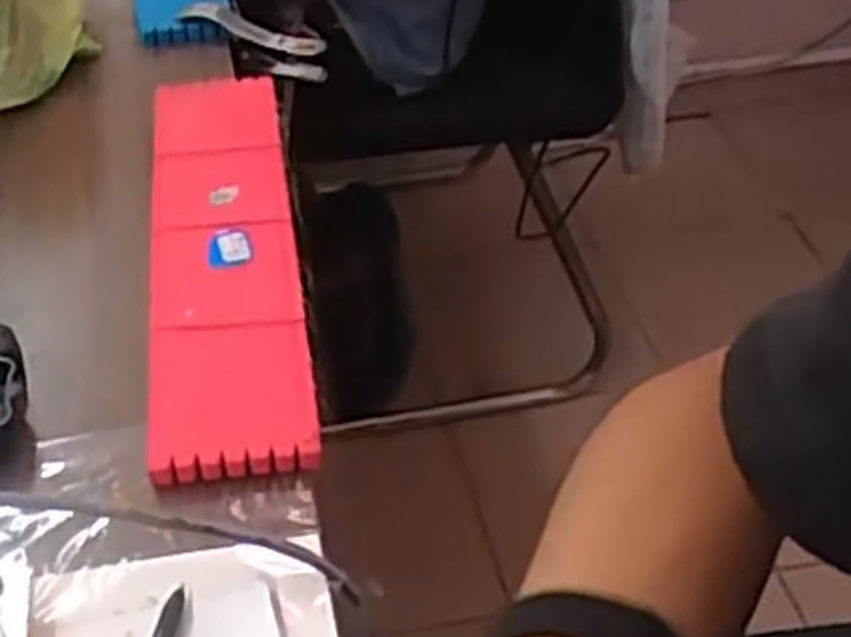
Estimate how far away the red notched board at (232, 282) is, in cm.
66.3
